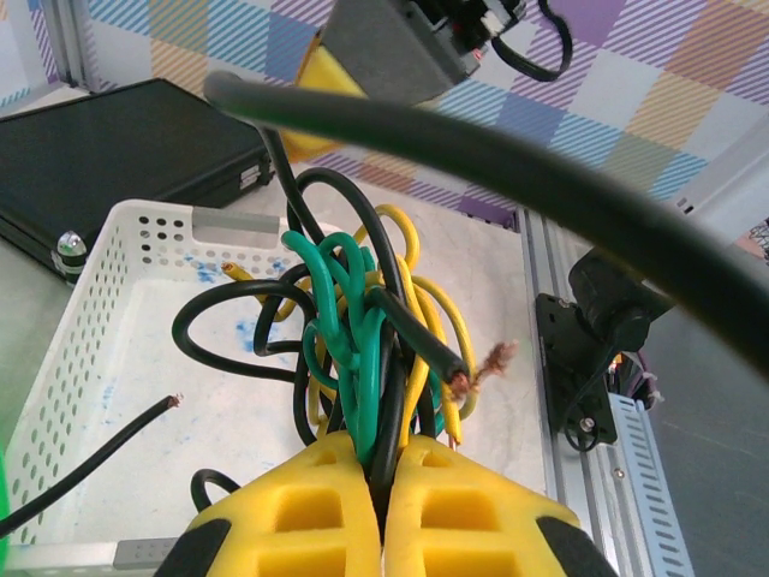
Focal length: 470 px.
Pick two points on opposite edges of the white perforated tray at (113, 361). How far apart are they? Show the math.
True span: about 19.1 cm
Edges: (31, 389), (285, 383)
Span in the image = sqrt((285 - 31)^2 + (389 - 383)^2) = 254 px
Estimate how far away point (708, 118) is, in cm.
64.3
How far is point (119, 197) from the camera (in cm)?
44.6
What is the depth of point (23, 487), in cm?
26.5
